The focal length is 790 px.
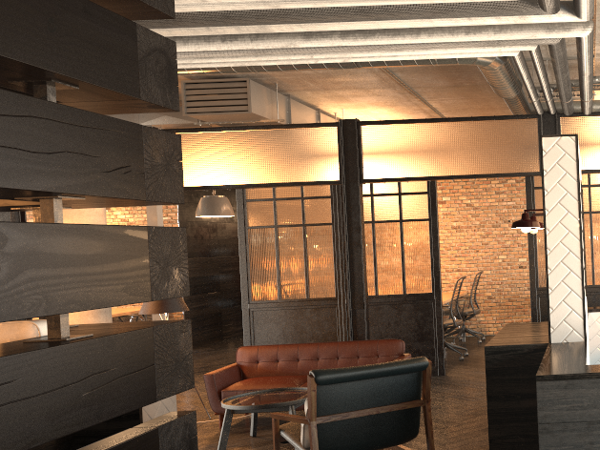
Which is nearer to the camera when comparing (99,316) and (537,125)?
(537,125)

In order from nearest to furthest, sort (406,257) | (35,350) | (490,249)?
(35,350)
(406,257)
(490,249)

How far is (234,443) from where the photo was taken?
6758mm

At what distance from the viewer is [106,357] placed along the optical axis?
319 cm

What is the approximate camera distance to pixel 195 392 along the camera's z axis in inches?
379

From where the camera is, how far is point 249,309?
9.74 metres

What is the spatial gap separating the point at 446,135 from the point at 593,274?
229 cm

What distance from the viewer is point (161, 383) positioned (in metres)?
3.51

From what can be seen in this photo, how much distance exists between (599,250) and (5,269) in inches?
272

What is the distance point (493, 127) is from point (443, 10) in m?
3.63

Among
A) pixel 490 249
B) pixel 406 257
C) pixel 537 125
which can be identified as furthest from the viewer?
pixel 490 249

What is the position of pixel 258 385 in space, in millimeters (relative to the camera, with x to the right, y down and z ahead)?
(-325, 1360, 7313)

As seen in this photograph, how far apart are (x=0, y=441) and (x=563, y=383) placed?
212 cm

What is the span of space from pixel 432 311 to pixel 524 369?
14.1 feet

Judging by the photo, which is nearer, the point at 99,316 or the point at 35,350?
the point at 35,350

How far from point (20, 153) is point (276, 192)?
6.83 m

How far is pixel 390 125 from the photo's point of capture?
818cm

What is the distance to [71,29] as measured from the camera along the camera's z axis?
10.3 ft

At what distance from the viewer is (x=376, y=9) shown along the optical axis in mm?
4480

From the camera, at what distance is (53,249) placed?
9.77ft

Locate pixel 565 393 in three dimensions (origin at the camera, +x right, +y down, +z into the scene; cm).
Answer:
(117, 79, 355)

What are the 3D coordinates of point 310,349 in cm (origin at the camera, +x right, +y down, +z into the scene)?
(9, 112, 766)

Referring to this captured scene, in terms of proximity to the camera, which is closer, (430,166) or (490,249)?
(430,166)
